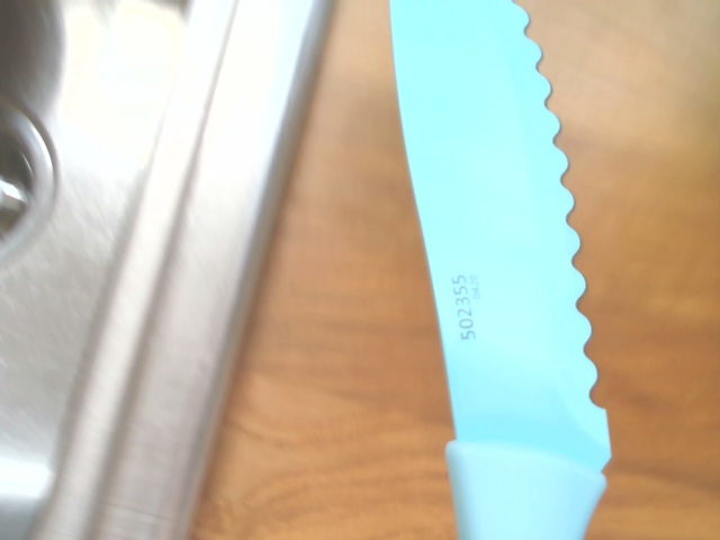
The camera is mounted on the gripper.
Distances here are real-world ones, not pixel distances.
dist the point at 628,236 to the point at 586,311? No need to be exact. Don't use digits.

twenty-seven millimetres

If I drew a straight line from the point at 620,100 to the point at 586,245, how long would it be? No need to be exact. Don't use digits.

forty-nine millimetres

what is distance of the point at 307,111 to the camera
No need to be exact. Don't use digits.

two hundred fifteen millimetres

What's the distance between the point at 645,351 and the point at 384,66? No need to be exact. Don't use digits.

one hundred twenty millimetres

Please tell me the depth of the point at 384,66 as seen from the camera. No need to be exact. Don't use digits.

two hundred eighteen millimetres

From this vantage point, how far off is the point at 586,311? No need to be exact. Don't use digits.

two hundred ten millimetres

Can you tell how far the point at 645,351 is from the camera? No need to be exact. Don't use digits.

two hundred nine millimetres

